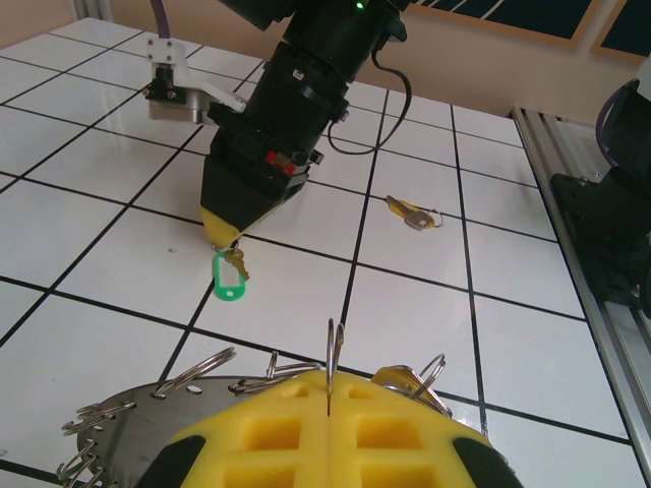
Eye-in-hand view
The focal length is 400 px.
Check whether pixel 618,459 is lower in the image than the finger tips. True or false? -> True
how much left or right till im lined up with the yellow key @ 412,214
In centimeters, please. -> Right: 8.5 cm
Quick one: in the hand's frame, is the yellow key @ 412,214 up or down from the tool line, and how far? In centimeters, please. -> Down: 7.7 cm
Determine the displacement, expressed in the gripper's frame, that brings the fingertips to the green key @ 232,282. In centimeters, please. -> Left: 7.1 cm / down: 8.6 cm / forward: 18.9 cm
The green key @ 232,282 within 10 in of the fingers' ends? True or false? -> True
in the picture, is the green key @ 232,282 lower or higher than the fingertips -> Higher
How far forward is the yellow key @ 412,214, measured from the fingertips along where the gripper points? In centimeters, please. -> 30.4 cm
